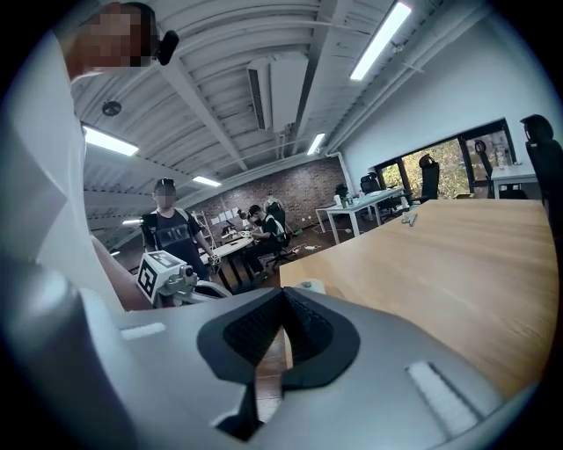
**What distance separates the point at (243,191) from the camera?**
About 4.25m

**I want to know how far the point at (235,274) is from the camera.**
About 2.13m

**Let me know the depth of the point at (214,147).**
About 2.55m

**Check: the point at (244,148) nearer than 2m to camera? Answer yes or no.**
No

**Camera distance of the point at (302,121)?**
About 2.30m

